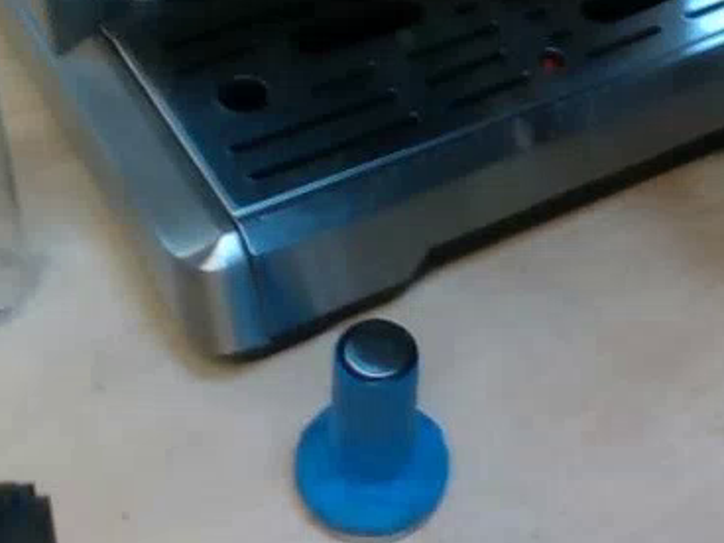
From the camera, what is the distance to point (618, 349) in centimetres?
43.0

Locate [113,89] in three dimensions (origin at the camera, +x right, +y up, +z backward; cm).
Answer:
(-9.0, 6.6, -43.8)

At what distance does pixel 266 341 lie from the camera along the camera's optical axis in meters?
0.406

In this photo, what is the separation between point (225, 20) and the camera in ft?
1.513

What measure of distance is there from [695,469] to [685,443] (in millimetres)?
10

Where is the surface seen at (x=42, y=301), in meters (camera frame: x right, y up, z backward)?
(-0.117, -0.011, -0.441)

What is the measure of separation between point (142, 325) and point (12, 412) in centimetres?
5.4

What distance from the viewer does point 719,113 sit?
0.465m

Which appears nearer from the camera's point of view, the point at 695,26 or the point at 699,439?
the point at 699,439

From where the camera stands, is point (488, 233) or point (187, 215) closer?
point (187, 215)

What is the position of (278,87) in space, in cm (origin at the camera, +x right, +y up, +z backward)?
(-3.0, 6.7, -43.6)

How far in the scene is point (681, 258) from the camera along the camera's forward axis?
0.461 metres

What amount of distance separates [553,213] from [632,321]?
0.060m

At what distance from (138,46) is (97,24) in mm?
18

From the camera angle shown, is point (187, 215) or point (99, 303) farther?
point (99, 303)

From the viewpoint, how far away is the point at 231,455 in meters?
0.398

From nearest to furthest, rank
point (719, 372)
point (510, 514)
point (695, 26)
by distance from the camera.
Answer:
point (510, 514)
point (719, 372)
point (695, 26)

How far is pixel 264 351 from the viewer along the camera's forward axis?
427mm

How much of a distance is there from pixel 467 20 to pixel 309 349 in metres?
0.144

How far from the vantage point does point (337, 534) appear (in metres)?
0.379

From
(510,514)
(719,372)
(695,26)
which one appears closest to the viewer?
(510,514)

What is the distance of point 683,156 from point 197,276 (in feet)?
0.734

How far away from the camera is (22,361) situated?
0.423 metres
